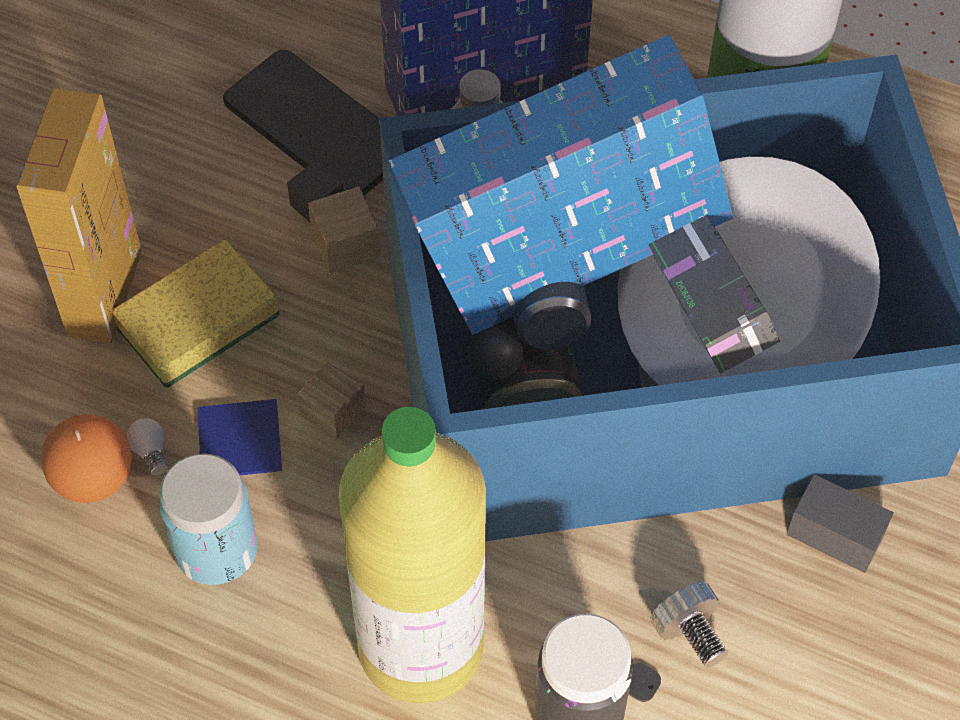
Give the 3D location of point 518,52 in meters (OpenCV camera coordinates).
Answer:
(0.030, -0.243, 1.541)

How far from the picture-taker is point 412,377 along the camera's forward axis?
1410 millimetres

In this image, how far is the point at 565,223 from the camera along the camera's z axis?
4.254 ft

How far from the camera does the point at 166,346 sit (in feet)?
4.772

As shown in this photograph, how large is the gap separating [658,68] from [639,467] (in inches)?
10.89

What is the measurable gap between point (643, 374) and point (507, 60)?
29.3 cm

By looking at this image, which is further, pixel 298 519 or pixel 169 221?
pixel 169 221

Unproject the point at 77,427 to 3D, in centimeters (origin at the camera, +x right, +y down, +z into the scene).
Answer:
(-28.6, 4.8, 138.5)

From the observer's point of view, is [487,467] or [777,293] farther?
[777,293]

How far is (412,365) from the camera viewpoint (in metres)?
1.387

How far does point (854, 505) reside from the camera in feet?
4.524

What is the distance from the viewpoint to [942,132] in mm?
1595

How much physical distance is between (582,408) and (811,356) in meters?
0.201

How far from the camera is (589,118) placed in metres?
1.246

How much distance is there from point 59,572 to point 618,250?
0.459 m

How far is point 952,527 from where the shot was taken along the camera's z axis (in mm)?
1411

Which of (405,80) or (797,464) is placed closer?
(797,464)
